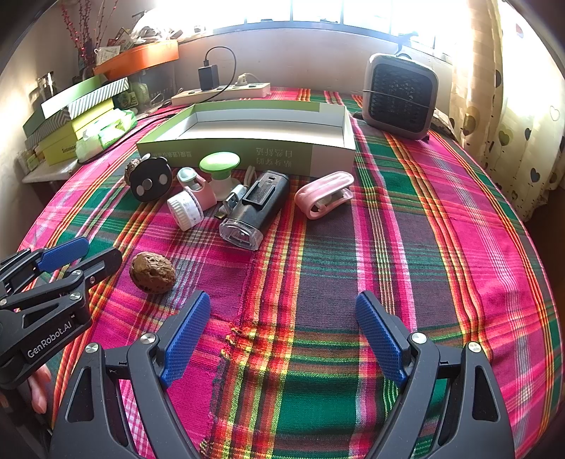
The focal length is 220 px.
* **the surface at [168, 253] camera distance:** 14.0 cm
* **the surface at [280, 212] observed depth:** 16.6 cm
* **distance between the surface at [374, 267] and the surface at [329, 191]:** 6.0 cm
